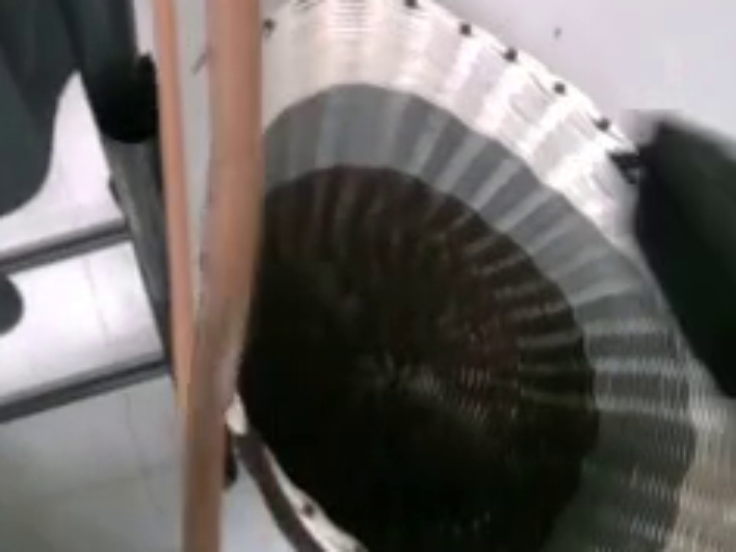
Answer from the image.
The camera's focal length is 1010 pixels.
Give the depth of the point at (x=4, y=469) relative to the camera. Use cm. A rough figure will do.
~100 centimetres.
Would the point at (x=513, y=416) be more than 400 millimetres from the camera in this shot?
Yes.
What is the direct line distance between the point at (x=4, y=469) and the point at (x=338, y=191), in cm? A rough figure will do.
~44 centimetres.
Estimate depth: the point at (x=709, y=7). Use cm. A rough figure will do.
~120 centimetres.
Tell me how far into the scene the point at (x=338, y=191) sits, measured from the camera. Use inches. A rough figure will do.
~38 inches.
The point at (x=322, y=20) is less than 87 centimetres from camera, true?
Yes.
